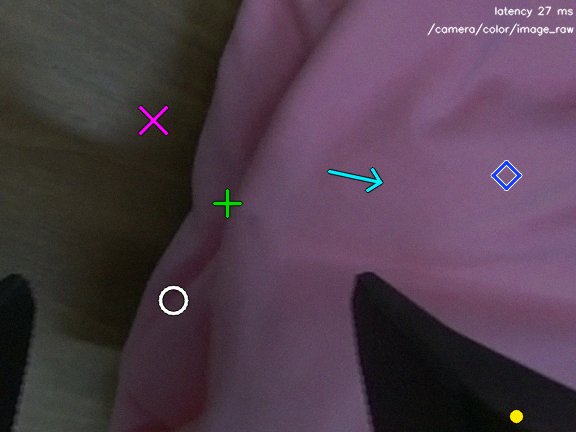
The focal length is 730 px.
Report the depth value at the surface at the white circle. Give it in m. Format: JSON {"value_m": 0.184}
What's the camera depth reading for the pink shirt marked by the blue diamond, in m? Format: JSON {"value_m": 0.206}
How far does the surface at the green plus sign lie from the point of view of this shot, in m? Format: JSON {"value_m": 0.182}
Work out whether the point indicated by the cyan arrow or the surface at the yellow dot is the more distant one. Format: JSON {"value": "point indicated by the cyan arrow"}
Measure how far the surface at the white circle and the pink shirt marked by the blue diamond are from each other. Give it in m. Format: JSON {"value_m": 0.097}
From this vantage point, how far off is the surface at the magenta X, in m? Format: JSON {"value_m": 0.204}
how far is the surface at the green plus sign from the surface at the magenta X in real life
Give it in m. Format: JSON {"value_m": 0.040}
